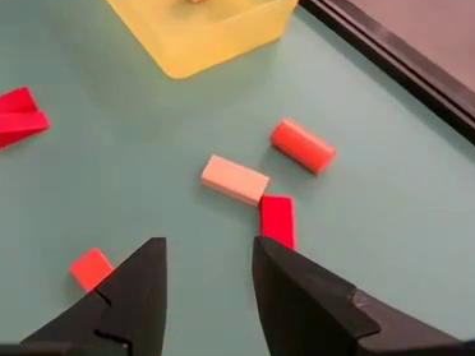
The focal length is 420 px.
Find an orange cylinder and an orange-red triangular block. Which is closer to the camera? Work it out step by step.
Orange cylinder: at (294, 140), depth ≈ 41.8 cm
Orange-red triangular block: at (90, 268), depth ≈ 35.8 cm
Comparison: 35.8 < 41.8
Answer: orange-red triangular block
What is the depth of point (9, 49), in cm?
52.7
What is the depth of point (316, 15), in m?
0.55
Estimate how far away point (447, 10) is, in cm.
198.2
